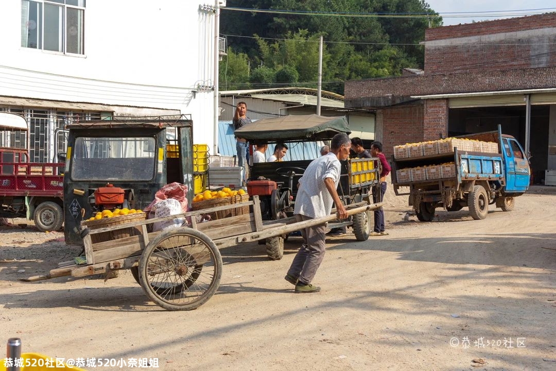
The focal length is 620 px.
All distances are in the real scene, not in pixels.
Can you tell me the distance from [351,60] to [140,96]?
2226 inches

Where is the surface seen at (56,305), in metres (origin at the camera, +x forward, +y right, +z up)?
(7.12, -2.56, -1.39)

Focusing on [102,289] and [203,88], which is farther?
[203,88]

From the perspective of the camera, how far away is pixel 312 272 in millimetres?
7461

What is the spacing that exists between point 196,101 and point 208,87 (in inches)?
25.4

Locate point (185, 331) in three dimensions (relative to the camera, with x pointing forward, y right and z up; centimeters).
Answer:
(591, -89, -140)

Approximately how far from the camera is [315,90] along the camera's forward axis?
158ft

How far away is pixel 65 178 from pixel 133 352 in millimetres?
4722

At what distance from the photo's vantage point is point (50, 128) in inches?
708

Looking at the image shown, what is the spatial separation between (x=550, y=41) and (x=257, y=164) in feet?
101

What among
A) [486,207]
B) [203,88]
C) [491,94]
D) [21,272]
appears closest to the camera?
[21,272]

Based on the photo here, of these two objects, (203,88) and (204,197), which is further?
(203,88)

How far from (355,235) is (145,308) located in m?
5.98

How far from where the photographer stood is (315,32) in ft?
241

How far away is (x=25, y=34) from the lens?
17.5 m

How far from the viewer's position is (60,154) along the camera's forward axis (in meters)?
10.1

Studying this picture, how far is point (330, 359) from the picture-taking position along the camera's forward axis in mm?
5035

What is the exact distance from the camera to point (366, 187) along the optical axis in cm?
1264

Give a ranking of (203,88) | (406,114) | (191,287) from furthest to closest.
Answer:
(406,114)
(203,88)
(191,287)

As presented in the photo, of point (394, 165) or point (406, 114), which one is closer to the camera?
point (394, 165)

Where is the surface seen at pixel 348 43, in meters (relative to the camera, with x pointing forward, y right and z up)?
(75.06, 8.63, 17.30)

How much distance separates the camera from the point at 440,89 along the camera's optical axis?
109 ft

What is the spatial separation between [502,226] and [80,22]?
43.6 feet
